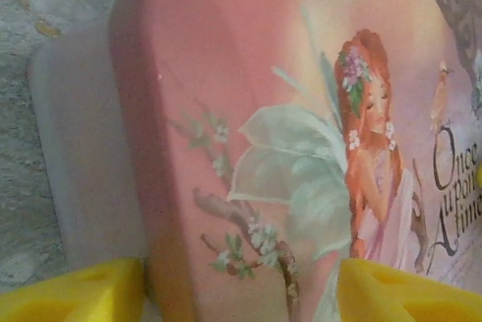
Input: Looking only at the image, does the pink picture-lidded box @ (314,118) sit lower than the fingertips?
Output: no
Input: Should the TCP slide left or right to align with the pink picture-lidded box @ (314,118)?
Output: right
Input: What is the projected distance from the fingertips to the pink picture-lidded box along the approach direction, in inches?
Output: 0.9
